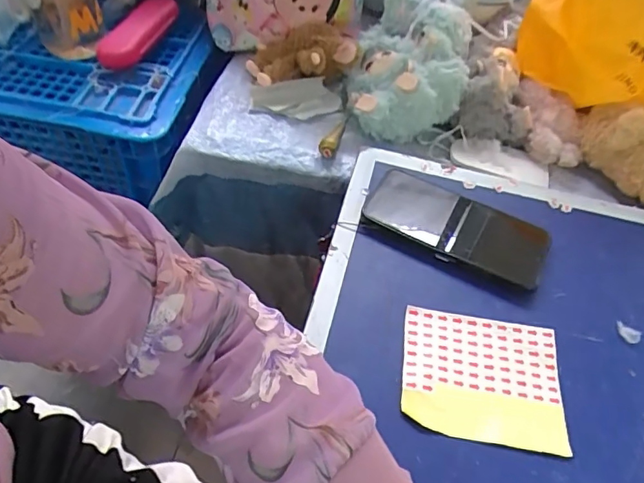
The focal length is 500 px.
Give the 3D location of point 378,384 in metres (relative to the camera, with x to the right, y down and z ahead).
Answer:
(0.043, 0.107, 0.375)

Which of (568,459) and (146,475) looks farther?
(146,475)

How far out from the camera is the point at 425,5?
2.033 ft

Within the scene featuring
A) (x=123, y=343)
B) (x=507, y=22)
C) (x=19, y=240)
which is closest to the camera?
(x=19, y=240)

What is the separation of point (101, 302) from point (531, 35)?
20.53 inches

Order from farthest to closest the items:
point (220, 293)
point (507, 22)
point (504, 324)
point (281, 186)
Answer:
1. point (507, 22)
2. point (281, 186)
3. point (504, 324)
4. point (220, 293)

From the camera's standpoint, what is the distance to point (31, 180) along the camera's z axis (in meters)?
0.246

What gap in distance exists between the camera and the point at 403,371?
38.2 centimetres

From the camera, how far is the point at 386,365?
386mm

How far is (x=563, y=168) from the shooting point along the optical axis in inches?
22.68

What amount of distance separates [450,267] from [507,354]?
8.7 centimetres

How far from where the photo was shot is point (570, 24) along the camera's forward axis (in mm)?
630

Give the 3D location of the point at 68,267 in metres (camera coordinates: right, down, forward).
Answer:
(-0.126, 0.013, 0.249)

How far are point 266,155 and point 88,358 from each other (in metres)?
0.316

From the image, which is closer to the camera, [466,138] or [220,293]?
[220,293]

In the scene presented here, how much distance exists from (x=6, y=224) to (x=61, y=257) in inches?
1.13

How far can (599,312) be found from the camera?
42.3 centimetres

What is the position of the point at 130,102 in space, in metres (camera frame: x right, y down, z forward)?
(-0.223, -0.162, 0.582)

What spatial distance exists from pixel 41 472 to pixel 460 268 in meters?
0.386

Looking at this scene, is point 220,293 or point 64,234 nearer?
point 64,234

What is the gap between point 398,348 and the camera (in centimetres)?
39.6

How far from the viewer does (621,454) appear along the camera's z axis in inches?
13.95

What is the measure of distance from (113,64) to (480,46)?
0.441m
